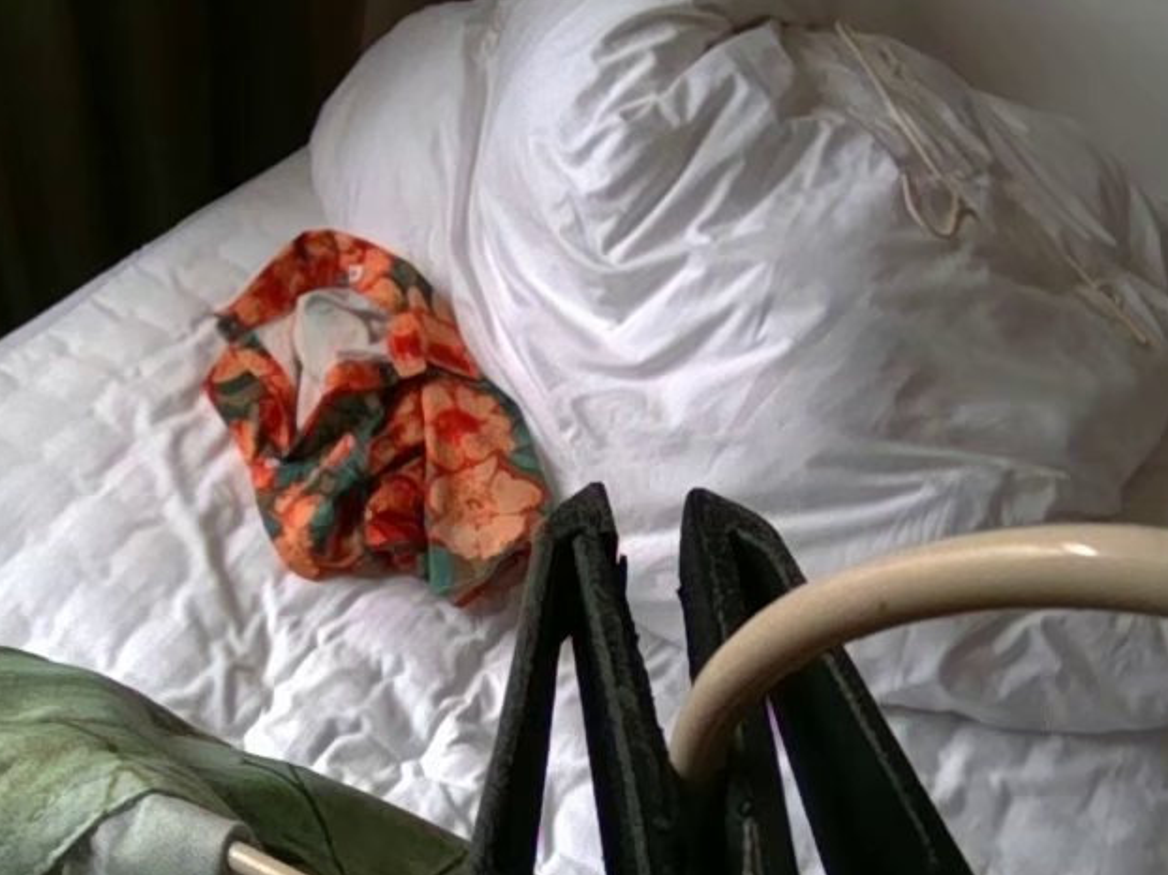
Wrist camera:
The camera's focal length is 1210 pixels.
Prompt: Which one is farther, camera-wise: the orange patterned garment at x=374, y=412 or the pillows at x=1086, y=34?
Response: The pillows.

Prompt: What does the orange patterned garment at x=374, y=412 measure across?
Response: 9.0 inches.

